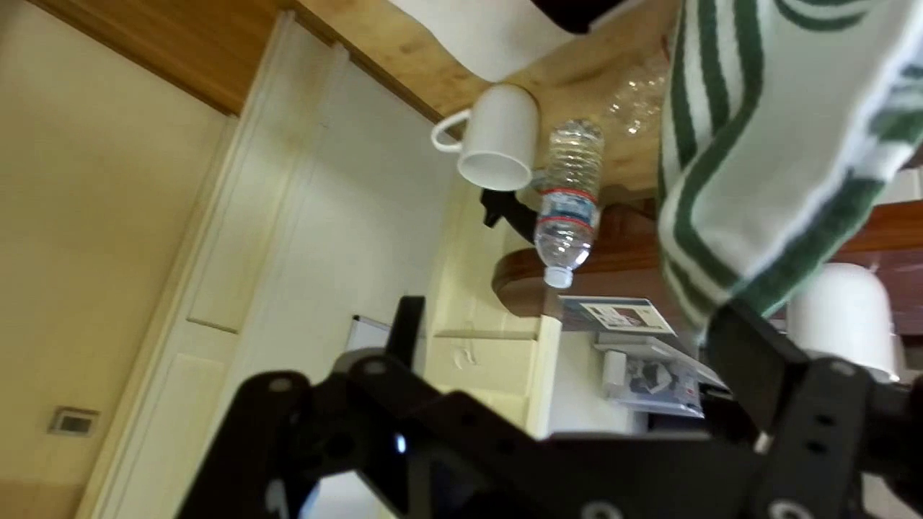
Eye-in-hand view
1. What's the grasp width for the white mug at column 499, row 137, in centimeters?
About 11.0 cm across.
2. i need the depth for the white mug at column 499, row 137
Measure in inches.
Roughly 21.5 in from the viewpoint.
